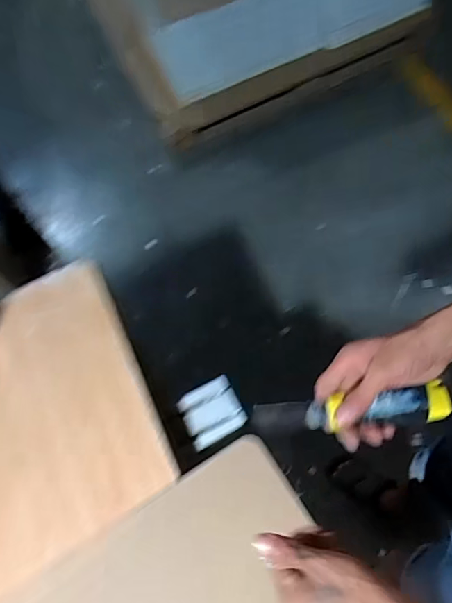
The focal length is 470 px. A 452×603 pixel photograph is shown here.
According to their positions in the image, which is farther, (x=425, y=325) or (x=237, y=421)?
(x=237, y=421)

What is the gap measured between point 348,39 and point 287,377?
4.899 ft

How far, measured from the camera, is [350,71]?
6.955ft

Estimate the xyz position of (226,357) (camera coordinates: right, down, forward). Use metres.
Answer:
(0.004, 0.201, 1.657)

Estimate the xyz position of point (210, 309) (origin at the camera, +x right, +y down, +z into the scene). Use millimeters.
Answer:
(-51, 32, 1705)

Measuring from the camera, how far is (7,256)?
1696mm

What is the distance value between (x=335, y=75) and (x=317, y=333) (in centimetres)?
122.0

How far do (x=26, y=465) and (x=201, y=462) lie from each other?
0.760 ft

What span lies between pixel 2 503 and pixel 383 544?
1.070m

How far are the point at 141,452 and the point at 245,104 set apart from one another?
5.707ft

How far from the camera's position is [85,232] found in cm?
189.0

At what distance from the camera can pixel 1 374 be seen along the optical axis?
665 millimetres

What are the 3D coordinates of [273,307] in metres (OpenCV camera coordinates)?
(0.175, 0.024, 1.692)

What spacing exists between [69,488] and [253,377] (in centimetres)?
108.4

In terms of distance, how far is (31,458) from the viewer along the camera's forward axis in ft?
2.065

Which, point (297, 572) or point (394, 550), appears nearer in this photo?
point (297, 572)

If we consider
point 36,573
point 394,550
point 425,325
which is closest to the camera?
point 425,325

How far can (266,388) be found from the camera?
1.651 metres

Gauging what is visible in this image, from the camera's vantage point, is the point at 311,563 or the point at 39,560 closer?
the point at 311,563

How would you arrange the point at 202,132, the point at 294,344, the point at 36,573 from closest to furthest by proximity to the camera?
the point at 36,573 → the point at 294,344 → the point at 202,132

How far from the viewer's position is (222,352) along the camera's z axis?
5.443 ft

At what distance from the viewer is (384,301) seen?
1628 millimetres

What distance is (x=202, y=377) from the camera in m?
1.666
